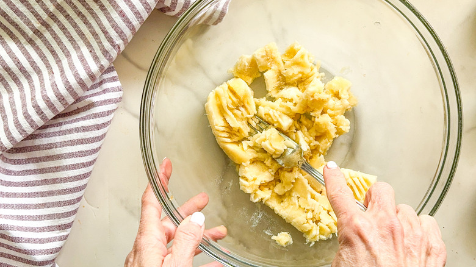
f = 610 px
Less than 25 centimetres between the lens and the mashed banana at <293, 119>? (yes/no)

No.

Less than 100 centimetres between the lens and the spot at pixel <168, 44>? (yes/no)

Yes.

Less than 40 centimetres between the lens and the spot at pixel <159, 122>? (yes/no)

No.

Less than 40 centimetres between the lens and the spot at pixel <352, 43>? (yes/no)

No.

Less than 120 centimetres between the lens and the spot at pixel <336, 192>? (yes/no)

Yes.

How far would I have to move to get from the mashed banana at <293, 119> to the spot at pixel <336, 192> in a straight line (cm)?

9.4 centimetres.

